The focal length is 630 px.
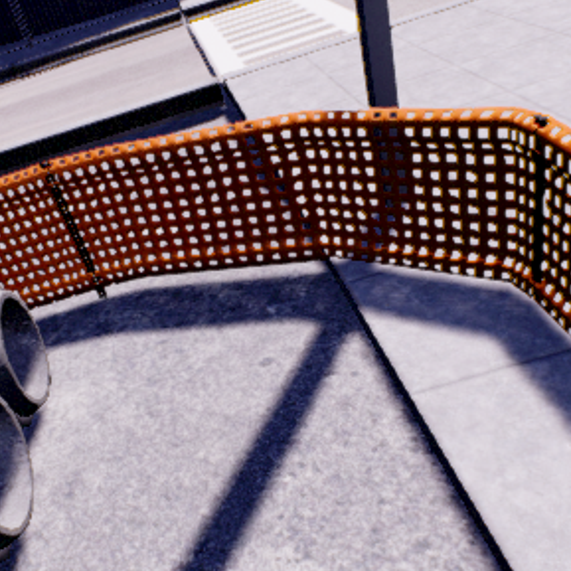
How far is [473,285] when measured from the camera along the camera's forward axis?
4.32 metres

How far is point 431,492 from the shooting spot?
321cm

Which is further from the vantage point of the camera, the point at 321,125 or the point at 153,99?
the point at 153,99

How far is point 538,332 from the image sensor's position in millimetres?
3826

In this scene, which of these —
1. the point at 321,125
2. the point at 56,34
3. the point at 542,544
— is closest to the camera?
the point at 542,544

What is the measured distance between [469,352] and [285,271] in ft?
6.06

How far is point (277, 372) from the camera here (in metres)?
4.19

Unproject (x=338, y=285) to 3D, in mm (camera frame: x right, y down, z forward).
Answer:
(376, 15, 4898)

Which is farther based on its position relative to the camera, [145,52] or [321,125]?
[145,52]

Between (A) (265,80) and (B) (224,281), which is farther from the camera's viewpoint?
(A) (265,80)

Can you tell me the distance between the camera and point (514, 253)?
4184mm

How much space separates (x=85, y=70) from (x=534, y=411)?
1390cm

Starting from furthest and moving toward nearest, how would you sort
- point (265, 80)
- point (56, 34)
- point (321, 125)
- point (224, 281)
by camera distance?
point (56, 34)
point (265, 80)
point (224, 281)
point (321, 125)

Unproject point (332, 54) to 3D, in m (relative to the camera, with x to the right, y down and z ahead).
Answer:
(0.63, -3.37, 9.65)

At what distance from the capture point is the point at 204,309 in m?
5.00

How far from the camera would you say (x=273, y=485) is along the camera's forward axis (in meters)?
3.42

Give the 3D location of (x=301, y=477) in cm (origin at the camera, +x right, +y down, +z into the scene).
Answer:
(7, 105, 343)

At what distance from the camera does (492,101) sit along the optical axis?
6809 millimetres

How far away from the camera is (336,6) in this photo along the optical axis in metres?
13.5

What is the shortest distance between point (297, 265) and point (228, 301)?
0.66 metres

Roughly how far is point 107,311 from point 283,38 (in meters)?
8.72

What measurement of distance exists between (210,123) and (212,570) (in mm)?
7885

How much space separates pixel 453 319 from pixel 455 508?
1.31 metres
